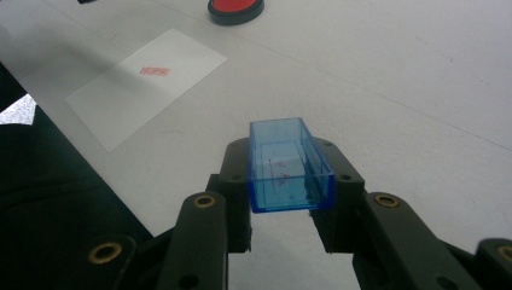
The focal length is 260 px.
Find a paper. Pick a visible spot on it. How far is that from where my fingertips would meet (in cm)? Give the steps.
Where the fingertips would meet: pixel (276, 159), depth: about 11.2 cm
Paper: pixel (120, 100), depth: about 26.7 cm
Ahead = object depth - fingertip depth = 26.7 - 11.2 = 15.5 cm
Right of the fingertips: about -14.7 cm
Down from the fingertips: about -5.1 cm
Distance = sqrt(ahead^2 + right^2 + down^2) = sqrt(15.5^2 + (-14.7)^2 + (-5.1)^2) = 22.0 cm
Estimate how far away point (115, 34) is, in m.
0.337
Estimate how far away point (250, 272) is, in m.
0.163
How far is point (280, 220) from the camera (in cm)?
17.7
